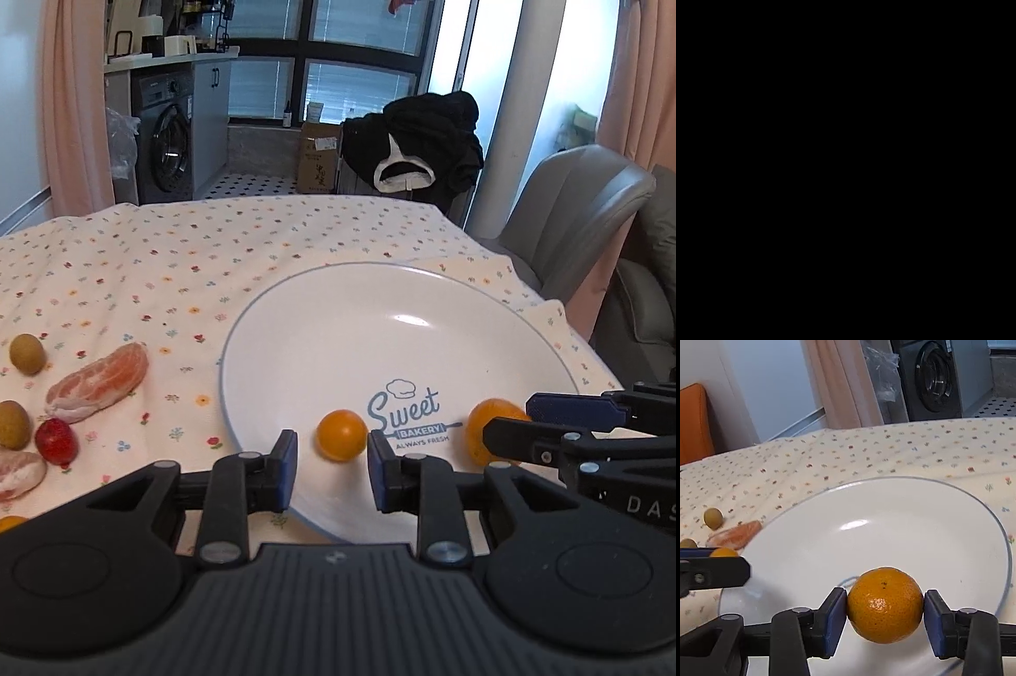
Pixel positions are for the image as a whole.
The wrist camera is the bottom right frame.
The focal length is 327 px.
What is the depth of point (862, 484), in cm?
29.1
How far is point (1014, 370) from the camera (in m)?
2.31
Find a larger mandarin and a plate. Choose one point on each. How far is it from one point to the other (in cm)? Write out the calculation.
Larger mandarin: at (884, 605), depth ≈ 12.8 cm
Plate: at (921, 513), depth ≈ 26.5 cm
Offset in the image plane ≈ 4.9 cm
Depth offset = 26.5 − 12.8 = 13.7 cm
Distance = √(offset in the image plane² + depth offset²) = √(4.9² + 13.7²) = 14.5 cm
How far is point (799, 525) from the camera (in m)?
0.28
